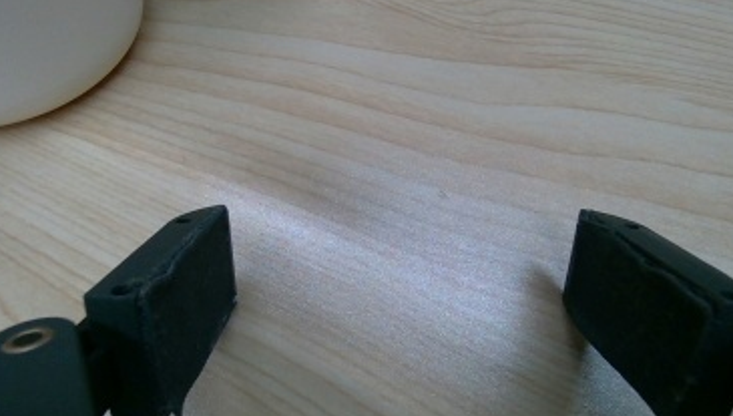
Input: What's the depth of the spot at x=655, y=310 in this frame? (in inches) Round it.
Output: 3 in
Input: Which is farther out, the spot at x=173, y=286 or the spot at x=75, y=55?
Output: the spot at x=75, y=55
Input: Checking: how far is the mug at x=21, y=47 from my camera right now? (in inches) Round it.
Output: 4 in
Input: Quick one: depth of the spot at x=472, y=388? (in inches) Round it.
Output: 4 in
